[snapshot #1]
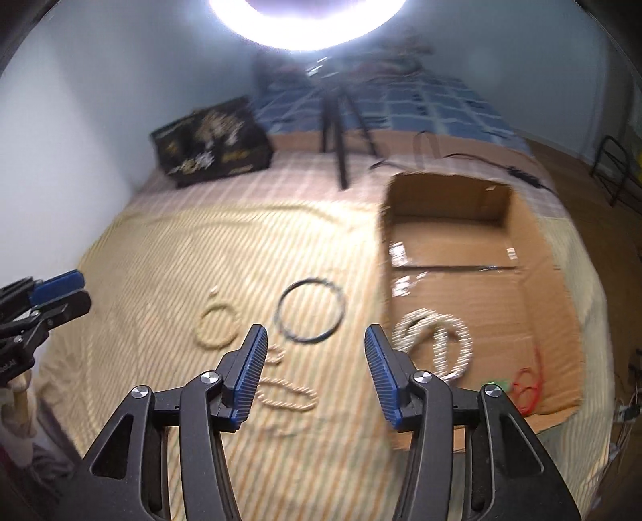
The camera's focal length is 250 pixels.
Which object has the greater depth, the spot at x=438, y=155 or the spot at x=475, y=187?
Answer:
The spot at x=438, y=155.
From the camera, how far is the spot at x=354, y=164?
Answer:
Roughly 39.6 centimetres from the viewpoint.
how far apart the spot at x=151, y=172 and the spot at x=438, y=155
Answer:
I get 71.9 centimetres.
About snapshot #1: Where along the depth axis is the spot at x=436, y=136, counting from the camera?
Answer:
Approximately 42.5 centimetres.
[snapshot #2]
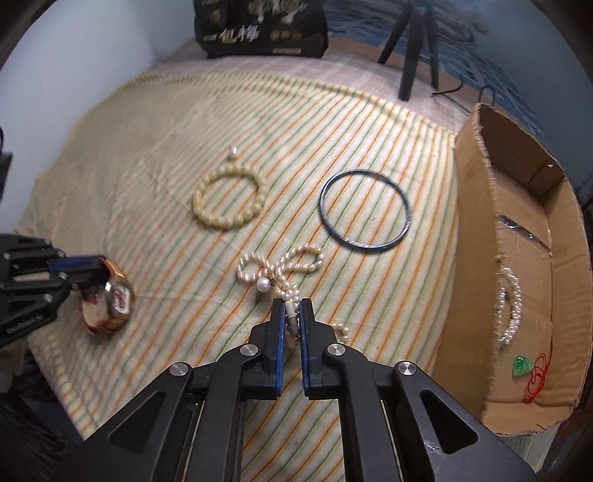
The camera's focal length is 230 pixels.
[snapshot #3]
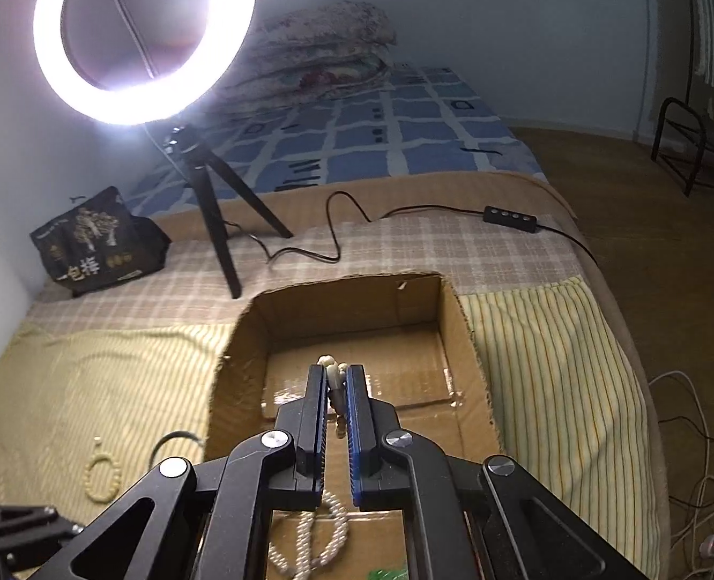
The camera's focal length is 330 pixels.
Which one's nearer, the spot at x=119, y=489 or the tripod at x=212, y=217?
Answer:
The spot at x=119, y=489, I think.
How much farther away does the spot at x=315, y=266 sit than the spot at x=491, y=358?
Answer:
It's 11.8 centimetres deeper.
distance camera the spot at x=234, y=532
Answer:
Close to 4.6 centimetres.
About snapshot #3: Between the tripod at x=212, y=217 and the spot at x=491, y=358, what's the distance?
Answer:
They're about 31.6 centimetres apart.
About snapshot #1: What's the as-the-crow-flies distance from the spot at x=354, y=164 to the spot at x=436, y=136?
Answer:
roughly 21.8 centimetres
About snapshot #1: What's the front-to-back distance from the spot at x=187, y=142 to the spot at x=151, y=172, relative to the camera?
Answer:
I'd say 16.7 centimetres.
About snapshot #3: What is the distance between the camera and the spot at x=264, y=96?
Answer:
The spot at x=264, y=96 sits about 90.7 centimetres away.
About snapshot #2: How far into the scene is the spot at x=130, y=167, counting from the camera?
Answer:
I'd estimate 19.5 centimetres.
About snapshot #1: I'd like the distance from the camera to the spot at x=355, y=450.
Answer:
About 15.9 centimetres.
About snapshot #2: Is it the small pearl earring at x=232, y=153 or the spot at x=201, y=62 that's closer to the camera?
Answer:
The small pearl earring at x=232, y=153 is closer.
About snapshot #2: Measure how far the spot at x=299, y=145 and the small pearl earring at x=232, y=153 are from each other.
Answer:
Just about 5.9 centimetres.
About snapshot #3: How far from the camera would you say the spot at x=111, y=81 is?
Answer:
I'd say 21.5 centimetres.
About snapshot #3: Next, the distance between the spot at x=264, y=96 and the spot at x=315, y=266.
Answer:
approx 83.8 centimetres
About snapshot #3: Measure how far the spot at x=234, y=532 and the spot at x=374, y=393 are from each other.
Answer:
roughly 21.4 centimetres
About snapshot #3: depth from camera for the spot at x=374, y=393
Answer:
25.3 centimetres.
